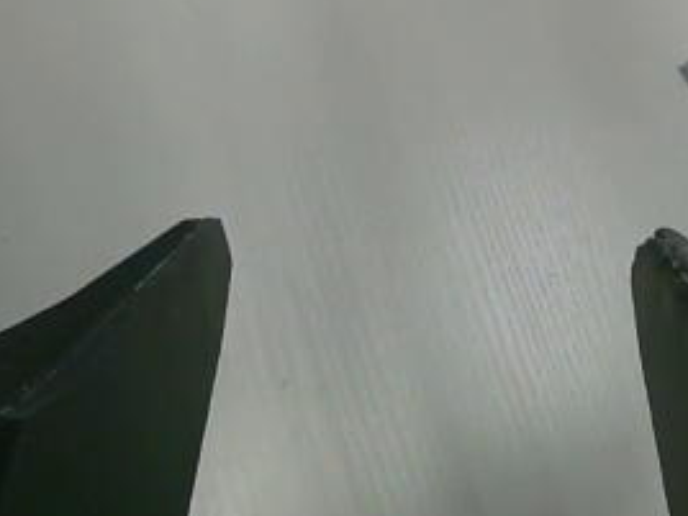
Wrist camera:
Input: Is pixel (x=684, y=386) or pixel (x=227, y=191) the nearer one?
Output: pixel (x=684, y=386)
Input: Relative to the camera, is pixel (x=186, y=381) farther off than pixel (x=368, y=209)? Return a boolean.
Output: False
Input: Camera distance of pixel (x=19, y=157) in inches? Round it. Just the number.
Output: 13
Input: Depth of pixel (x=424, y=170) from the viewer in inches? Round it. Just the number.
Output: 14
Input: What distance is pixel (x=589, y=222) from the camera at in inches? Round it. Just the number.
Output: 15
